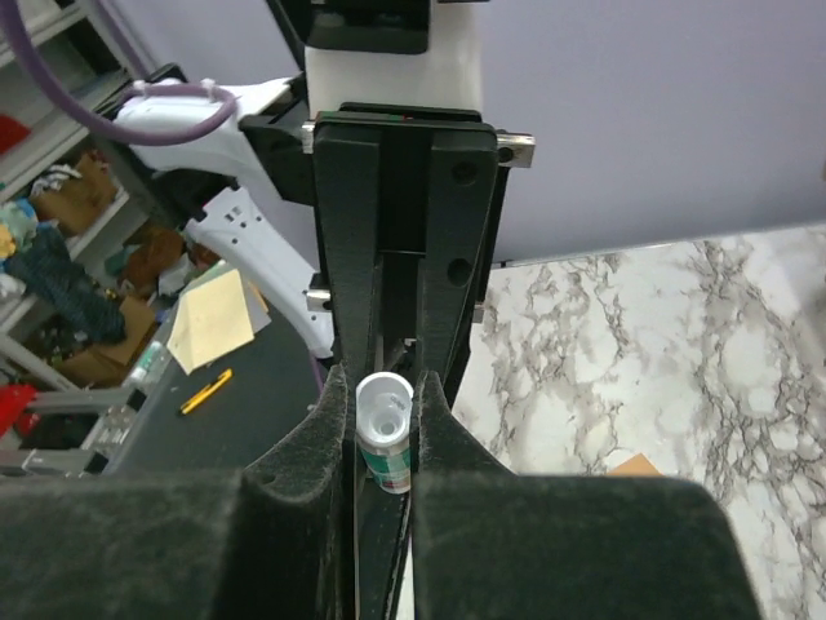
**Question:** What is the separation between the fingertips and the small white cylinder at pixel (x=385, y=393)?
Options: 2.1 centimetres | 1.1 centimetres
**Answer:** 1.1 centimetres

